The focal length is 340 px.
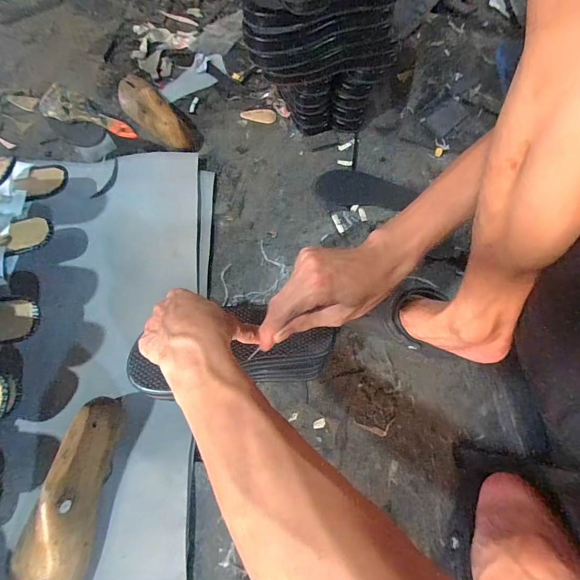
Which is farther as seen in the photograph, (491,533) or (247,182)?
(247,182)

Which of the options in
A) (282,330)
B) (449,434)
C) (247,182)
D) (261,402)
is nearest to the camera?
(261,402)

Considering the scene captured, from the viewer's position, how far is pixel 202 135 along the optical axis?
69.7 cm

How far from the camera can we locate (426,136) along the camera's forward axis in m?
0.70

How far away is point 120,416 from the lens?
42.0 centimetres

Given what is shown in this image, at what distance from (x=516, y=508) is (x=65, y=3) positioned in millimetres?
1342

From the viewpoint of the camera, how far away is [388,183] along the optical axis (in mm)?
668

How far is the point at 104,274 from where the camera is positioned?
0.57 metres

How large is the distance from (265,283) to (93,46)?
28.48 inches

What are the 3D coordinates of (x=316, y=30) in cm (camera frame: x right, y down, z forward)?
(4.1, -39.9, 52.4)

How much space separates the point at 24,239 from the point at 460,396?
69.9 centimetres

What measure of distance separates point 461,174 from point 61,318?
0.57m

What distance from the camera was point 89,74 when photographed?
0.77m

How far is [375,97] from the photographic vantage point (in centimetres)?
69.1

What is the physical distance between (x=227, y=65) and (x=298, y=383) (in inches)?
29.12

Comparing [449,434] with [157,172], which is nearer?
[449,434]

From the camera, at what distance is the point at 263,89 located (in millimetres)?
762

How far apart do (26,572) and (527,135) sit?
23.62 inches

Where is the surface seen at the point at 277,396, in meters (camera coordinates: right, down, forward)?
(-0.018, 0.152, 0.491)

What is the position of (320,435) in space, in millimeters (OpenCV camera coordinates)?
(42, 201, 472)

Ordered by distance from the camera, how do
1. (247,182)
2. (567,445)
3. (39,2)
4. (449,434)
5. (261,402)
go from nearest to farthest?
(261,402), (567,445), (449,434), (247,182), (39,2)

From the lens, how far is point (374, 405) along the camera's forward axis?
496 millimetres

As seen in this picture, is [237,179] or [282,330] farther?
[237,179]
